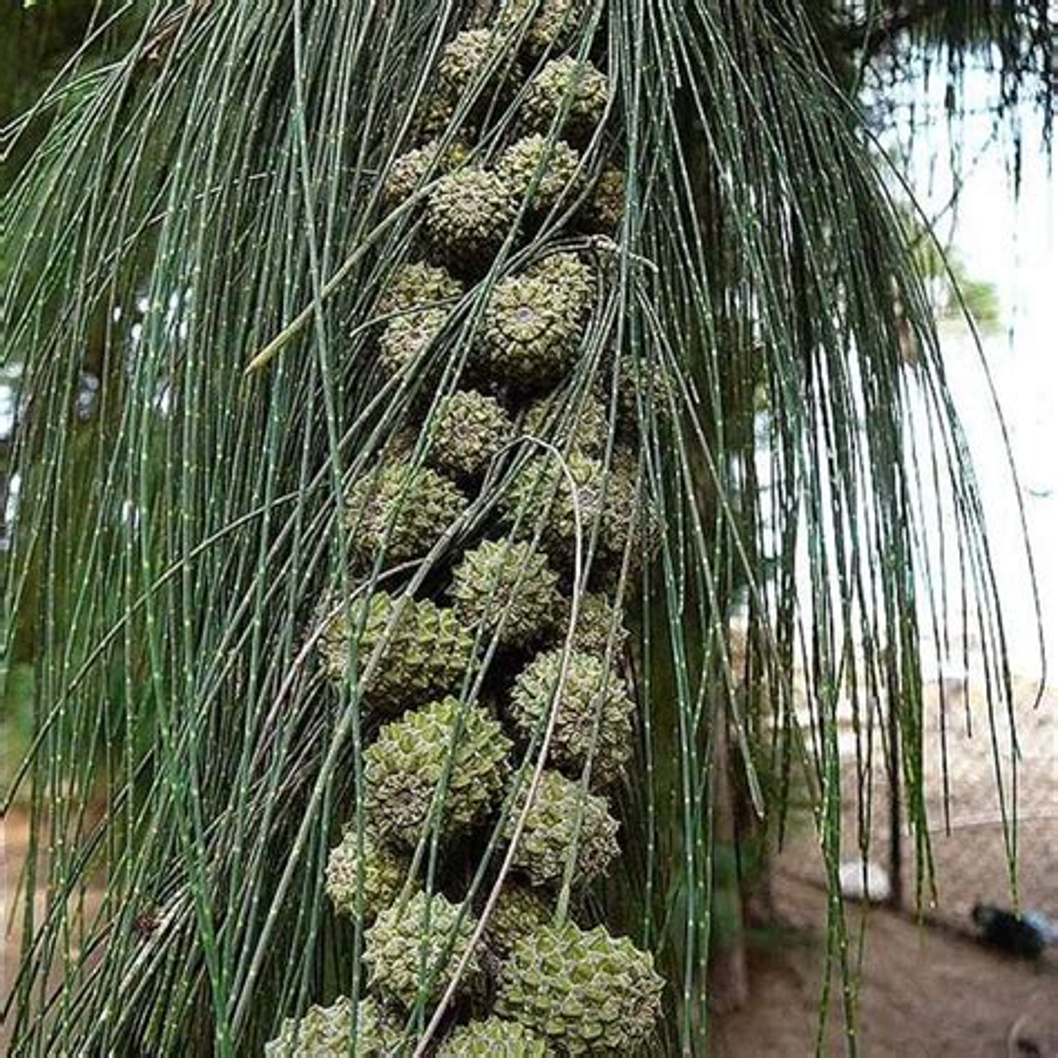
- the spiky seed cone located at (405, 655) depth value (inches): 14
